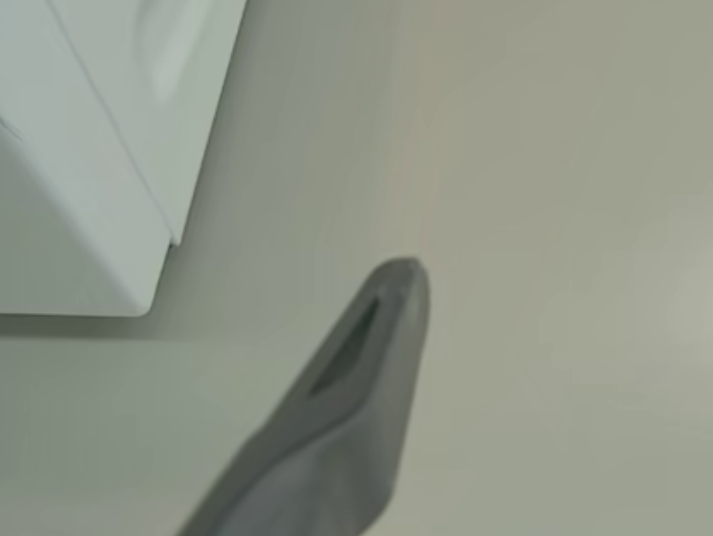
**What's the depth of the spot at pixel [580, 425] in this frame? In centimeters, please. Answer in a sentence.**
The spot at pixel [580, 425] lies at roughly 41.9 centimetres from the camera.

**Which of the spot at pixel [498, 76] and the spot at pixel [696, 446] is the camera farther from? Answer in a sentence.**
Of the spot at pixel [498, 76] and the spot at pixel [696, 446], the camera is farther from the spot at pixel [498, 76].

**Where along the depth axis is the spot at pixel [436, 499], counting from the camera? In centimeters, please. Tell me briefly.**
The depth of the spot at pixel [436, 499] is 40.9 centimetres.

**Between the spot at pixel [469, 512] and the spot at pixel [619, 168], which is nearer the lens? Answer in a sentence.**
Between the spot at pixel [619, 168] and the spot at pixel [469, 512], the lens is nearest to the spot at pixel [469, 512].

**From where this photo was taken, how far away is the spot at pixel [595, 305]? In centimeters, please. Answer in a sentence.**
The range from the camera to the spot at pixel [595, 305] is 45.7 centimetres.

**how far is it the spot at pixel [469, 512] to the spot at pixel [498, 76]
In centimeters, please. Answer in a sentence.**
The spot at pixel [498, 76] lies at a distance from the spot at pixel [469, 512] of about 29.7 centimetres.

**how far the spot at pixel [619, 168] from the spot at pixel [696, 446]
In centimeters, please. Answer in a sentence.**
The spot at pixel [619, 168] and the spot at pixel [696, 446] are 18.7 centimetres apart.

